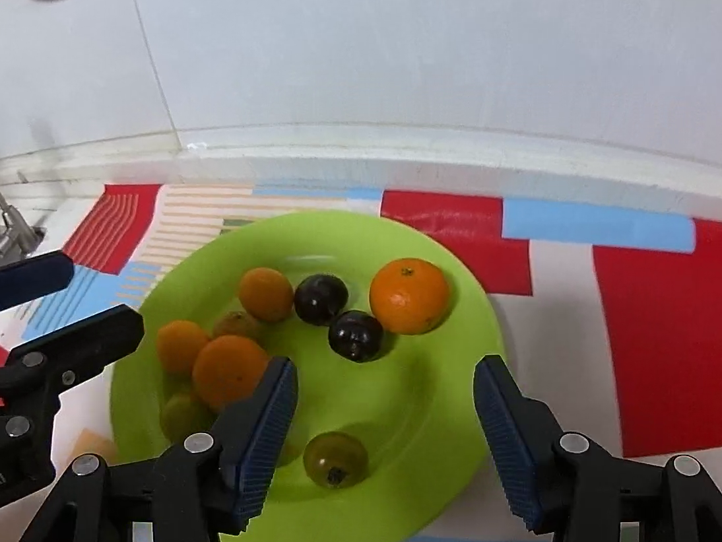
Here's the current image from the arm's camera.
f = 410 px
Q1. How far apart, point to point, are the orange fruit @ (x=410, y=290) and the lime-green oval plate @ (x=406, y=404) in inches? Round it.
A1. Approximately 2 inches.

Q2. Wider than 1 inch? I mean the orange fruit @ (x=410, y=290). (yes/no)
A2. Yes.

